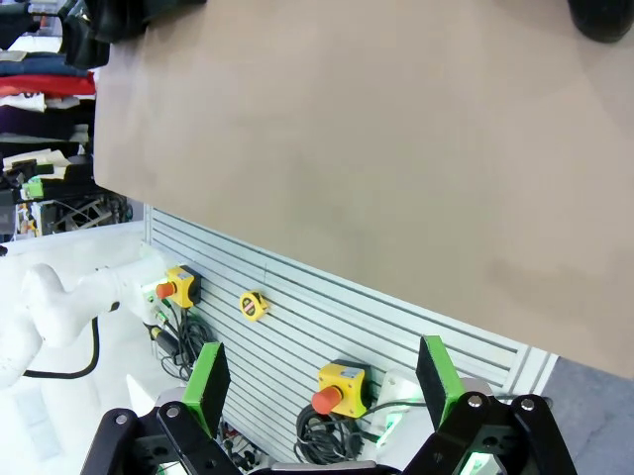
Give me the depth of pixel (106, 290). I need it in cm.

approximately 79.5 cm

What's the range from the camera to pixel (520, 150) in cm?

approximately 27.7 cm

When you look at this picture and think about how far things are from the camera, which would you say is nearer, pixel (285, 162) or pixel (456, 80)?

pixel (456, 80)

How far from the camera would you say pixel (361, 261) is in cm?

approximately 40.2 cm

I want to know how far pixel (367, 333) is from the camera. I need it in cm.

approximately 57.6 cm

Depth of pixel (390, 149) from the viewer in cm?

approximately 35.5 cm

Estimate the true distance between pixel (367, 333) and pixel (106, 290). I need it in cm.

approximately 64.6 cm

